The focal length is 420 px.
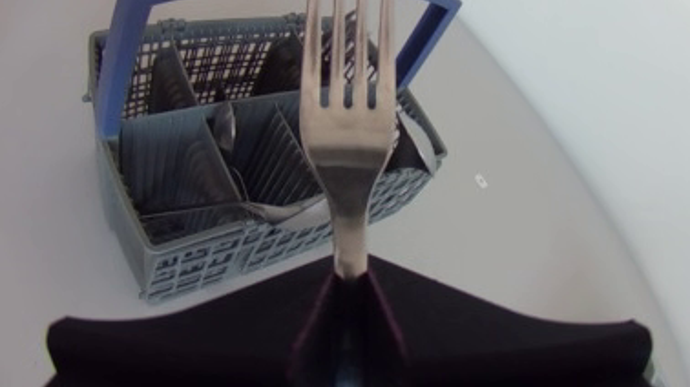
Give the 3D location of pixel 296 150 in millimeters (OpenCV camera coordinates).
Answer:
(-29, -26, 251)

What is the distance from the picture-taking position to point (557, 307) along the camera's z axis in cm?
44.9

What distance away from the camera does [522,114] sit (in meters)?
0.651

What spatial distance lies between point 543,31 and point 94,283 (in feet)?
2.394

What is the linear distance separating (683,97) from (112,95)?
711 millimetres

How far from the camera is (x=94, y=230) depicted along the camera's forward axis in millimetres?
267

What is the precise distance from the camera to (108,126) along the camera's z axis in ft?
0.588

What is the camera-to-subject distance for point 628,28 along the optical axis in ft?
1.669

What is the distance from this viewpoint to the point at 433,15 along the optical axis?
0.845 feet

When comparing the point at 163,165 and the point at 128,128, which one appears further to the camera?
the point at 163,165

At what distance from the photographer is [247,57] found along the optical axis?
304 millimetres

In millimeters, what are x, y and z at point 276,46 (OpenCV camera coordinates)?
(-54, -115, 309)

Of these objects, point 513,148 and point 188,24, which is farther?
point 513,148

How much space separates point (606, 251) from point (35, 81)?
2.548ft

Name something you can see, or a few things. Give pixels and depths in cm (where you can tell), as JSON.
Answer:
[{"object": "basket", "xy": [247, 148], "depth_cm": 28.2}, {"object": "fork", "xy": [345, 121]}]

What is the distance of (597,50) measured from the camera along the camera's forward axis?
1.847 feet

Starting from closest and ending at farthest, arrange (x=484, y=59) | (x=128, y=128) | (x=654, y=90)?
1. (x=128, y=128)
2. (x=654, y=90)
3. (x=484, y=59)

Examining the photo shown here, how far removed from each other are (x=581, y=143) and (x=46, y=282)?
75.5 cm
